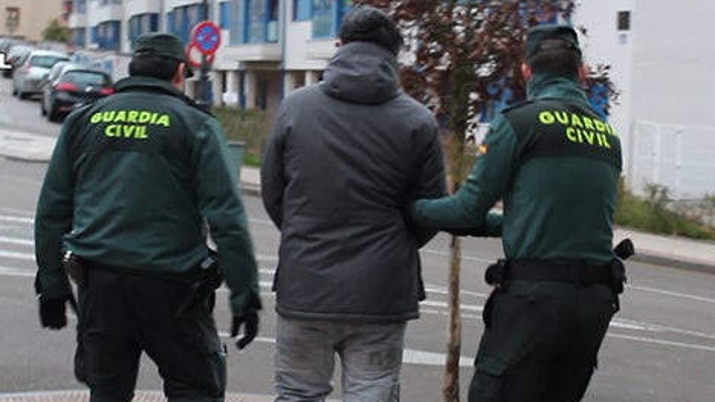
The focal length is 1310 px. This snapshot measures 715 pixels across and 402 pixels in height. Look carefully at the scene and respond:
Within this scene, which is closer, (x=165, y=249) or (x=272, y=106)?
(x=165, y=249)

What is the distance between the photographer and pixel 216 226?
193 inches

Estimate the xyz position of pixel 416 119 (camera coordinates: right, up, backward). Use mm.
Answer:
(219, 302, -4902)

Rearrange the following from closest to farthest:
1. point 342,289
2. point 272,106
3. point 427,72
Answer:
point 342,289, point 427,72, point 272,106

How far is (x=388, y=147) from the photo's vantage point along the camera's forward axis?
15.9 feet

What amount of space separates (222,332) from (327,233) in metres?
6.58

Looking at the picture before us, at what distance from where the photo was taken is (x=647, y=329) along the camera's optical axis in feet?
44.4

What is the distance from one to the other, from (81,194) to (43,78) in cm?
3943

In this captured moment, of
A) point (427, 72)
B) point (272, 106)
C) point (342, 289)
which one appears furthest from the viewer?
point (272, 106)

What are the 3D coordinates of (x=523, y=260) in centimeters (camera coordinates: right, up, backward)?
(60, -22, -476)

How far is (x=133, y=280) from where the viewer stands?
191 inches

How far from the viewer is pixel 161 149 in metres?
4.90

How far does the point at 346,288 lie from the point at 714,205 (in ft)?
66.1

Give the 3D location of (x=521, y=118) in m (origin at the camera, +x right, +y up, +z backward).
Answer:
(0.60, 0.30, -4.84)

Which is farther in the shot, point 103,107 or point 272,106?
point 272,106

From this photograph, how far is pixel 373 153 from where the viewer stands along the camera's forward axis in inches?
190

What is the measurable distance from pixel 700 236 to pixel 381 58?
779 inches

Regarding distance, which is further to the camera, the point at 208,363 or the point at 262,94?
the point at 262,94

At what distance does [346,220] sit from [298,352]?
0.54 m

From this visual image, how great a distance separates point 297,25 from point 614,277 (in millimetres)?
45962

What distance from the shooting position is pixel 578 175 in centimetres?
478

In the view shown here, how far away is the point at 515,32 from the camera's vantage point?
8.02m

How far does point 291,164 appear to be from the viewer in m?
4.91
